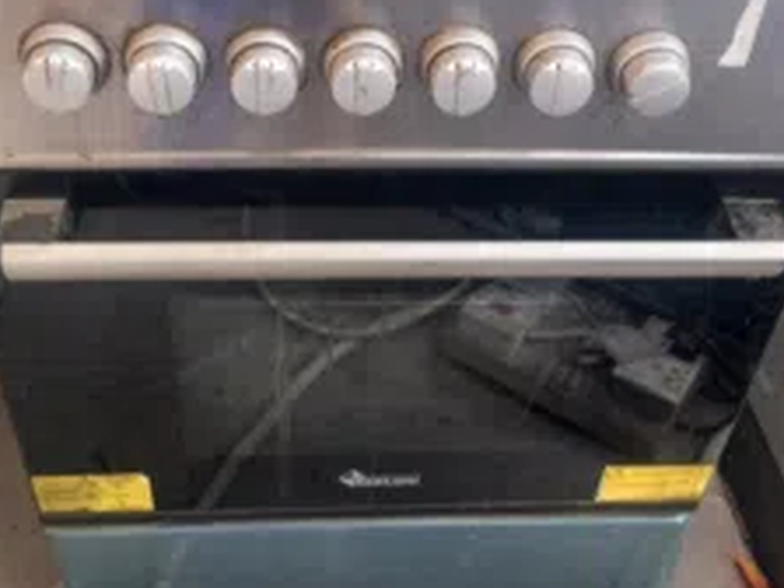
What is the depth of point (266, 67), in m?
0.58
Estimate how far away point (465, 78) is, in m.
0.59
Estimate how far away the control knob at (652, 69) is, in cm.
61.0
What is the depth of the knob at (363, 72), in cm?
60.0
